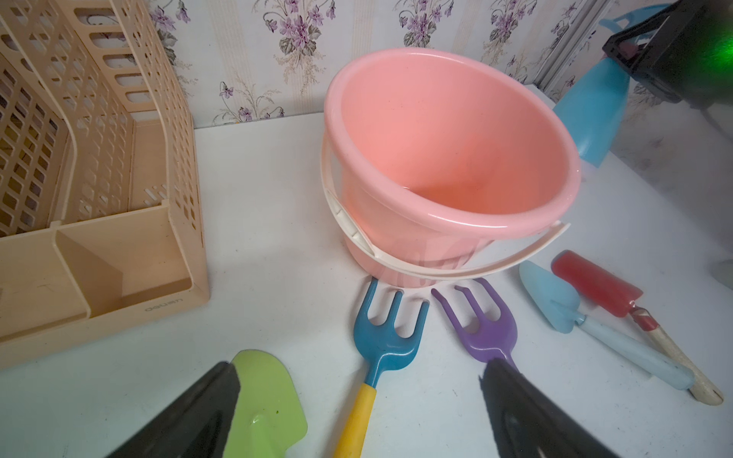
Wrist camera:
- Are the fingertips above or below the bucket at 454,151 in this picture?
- Below
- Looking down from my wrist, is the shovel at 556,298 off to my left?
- No
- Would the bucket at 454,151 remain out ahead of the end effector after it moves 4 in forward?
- Yes
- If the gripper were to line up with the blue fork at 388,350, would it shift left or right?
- Right
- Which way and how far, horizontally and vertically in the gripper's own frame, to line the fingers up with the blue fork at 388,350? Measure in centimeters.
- Right: 2.7 cm; down: 13.8 cm
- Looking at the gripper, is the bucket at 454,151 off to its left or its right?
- Right
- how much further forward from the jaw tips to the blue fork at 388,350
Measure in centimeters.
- ~12.0 cm
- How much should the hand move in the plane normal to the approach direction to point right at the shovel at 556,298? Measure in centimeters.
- Right: 25.6 cm; down: 14.4 cm
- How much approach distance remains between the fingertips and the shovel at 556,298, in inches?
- ~7.9 in
